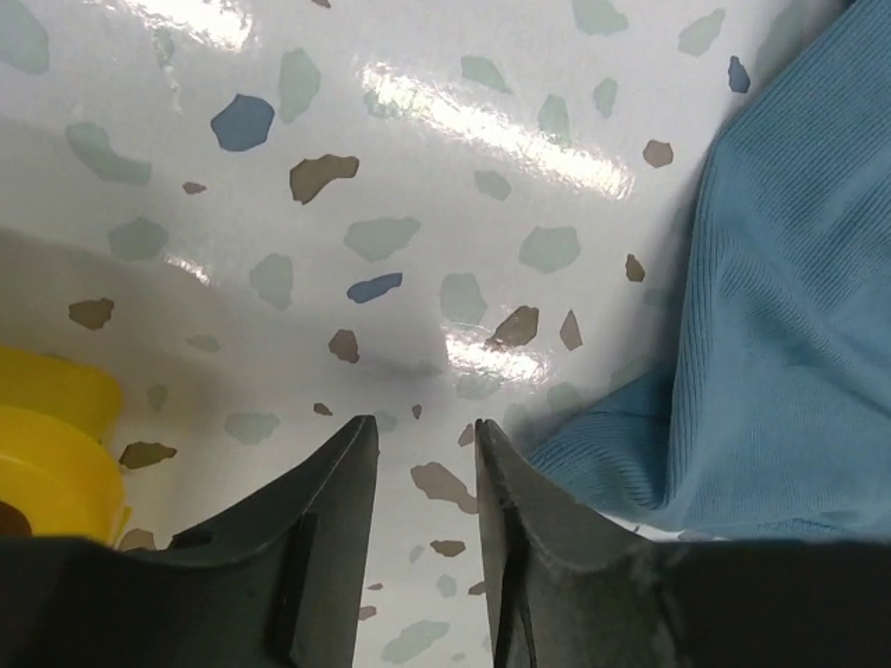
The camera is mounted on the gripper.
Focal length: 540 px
Input: Is the ribbed cloth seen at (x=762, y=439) inside 0.07 meters of the manipulator's finger tips? Answer yes or no.
Output: no
